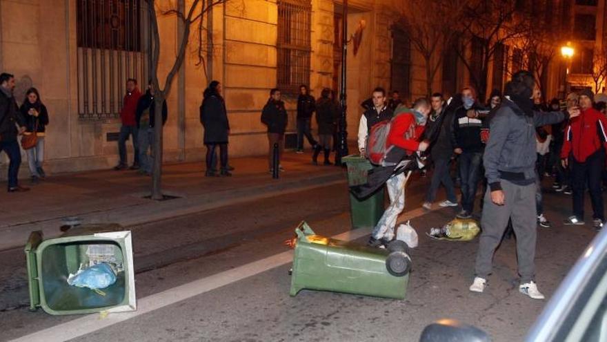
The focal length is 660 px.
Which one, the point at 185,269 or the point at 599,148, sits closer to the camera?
the point at 185,269

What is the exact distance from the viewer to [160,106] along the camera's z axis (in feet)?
36.0

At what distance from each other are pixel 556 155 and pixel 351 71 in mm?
10875

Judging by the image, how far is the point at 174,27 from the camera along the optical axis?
630 inches

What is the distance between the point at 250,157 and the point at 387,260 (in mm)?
12663

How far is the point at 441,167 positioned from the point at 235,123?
847 centimetres

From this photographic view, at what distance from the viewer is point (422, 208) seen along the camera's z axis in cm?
1080

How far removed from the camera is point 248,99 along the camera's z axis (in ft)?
60.8

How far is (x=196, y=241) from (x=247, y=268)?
1640 millimetres

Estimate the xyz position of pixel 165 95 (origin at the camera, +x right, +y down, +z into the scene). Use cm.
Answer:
(-237, -129, 1130)

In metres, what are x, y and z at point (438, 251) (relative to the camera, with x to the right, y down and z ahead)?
(1.60, 0.95, 7.84)

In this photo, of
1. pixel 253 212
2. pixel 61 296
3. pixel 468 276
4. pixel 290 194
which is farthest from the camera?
pixel 290 194

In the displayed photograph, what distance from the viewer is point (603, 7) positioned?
54938mm

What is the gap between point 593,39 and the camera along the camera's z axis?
54.3 metres

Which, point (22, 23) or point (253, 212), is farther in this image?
point (22, 23)

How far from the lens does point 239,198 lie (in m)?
11.8

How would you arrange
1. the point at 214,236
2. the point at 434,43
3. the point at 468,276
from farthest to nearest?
the point at 434,43, the point at 214,236, the point at 468,276

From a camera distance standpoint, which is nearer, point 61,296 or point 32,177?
point 61,296

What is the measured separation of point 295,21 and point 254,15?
7.89 feet

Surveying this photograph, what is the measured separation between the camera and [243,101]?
60.2 ft

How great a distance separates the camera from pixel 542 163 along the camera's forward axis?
1365 cm

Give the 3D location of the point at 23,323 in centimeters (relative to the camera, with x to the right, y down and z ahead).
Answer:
(-224, 121, 526)

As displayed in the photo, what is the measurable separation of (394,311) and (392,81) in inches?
819
